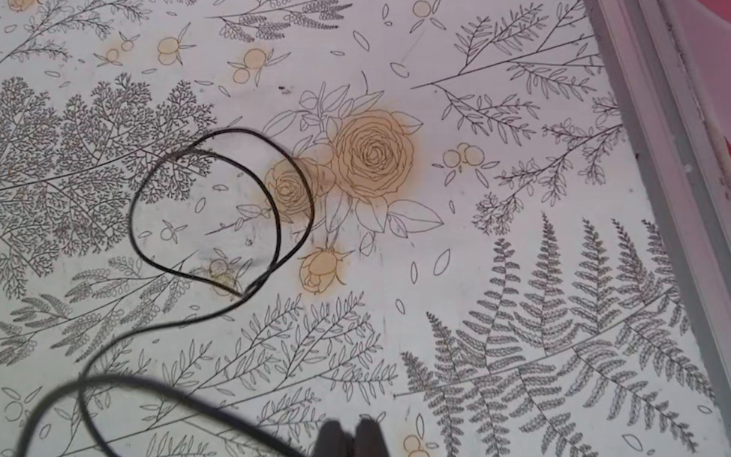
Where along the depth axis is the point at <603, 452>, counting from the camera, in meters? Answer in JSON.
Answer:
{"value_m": 0.218}
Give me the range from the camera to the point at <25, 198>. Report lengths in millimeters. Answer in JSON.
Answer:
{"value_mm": 246}
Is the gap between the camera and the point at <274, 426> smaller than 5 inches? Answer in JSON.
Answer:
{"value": false}
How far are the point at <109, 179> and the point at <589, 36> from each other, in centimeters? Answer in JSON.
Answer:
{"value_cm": 24.6}
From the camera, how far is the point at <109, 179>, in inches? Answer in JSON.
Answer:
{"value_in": 9.7}
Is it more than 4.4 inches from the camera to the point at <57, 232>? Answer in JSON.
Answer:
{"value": true}
